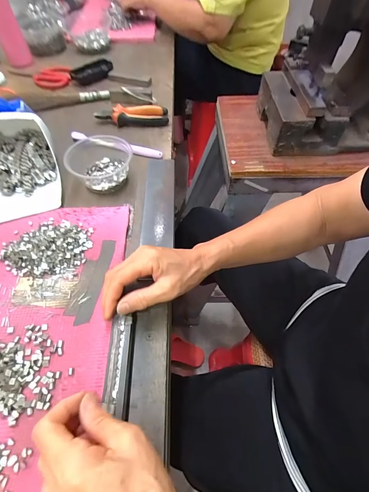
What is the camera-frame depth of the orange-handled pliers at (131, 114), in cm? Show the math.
Edge pixels: (94, 115), (168, 116)
True span parallel to the image plane ≈ 16.0 cm
Span in the image = √((168 - 94)² + (116 - 115)²) = 74 px
Focal length ≈ 260 px
Depth = focal length · true span / span in the image = 260 · 16.0 / 74 = 56.2 cm
